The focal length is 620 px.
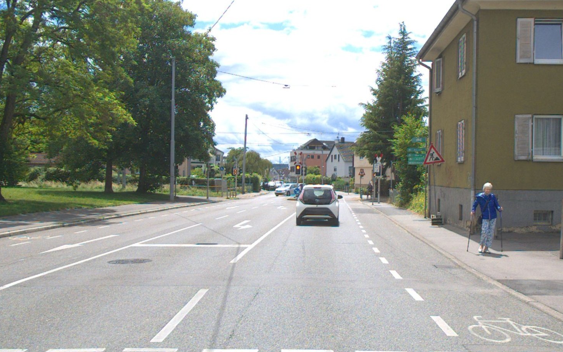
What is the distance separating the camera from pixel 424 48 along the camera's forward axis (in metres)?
25.8

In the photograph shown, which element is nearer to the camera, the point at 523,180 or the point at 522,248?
the point at 522,248

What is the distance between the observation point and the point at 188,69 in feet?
164

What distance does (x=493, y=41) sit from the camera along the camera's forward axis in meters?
18.4

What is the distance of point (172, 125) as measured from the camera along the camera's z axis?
47363mm

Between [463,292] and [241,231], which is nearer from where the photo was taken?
[463,292]

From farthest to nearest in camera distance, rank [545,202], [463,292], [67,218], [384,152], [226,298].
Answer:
[384,152]
[67,218]
[545,202]
[463,292]
[226,298]

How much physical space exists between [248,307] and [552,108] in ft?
44.4

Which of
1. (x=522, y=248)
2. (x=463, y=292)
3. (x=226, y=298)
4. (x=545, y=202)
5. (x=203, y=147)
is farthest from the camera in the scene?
(x=203, y=147)

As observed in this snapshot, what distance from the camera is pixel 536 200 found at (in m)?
18.3

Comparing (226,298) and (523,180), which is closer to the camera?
(226,298)

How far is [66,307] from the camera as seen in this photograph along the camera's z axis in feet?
25.7

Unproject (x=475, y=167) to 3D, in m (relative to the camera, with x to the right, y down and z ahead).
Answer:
(5.83, -0.26, 18.48)

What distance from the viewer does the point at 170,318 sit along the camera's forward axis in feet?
23.4

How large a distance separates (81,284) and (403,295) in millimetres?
4844

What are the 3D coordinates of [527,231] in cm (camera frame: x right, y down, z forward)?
(737, 158, 1833)

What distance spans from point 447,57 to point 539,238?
922cm

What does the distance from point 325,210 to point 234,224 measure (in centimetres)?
352

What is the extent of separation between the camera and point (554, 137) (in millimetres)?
18521

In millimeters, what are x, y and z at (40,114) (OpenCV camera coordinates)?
(-12155, -2945, 32021)

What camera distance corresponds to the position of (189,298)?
838 centimetres

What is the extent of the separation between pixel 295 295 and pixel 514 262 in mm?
5841

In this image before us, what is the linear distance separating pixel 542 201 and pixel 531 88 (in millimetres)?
3242
